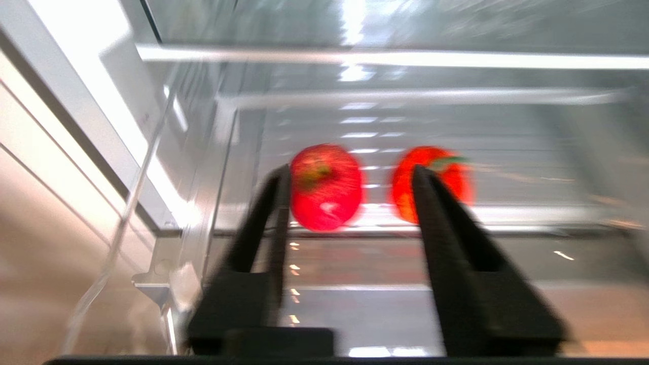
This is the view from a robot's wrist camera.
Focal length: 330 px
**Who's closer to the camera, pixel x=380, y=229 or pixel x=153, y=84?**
pixel x=153, y=84

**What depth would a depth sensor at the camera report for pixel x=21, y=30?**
207 mm

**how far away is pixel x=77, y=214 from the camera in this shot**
392 mm

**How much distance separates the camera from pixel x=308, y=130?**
395 mm

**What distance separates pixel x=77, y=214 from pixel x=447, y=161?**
438 mm

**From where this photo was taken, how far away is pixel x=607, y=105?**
357 mm

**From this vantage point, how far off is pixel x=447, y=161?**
359 mm

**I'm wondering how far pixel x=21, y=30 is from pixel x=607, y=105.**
525 mm

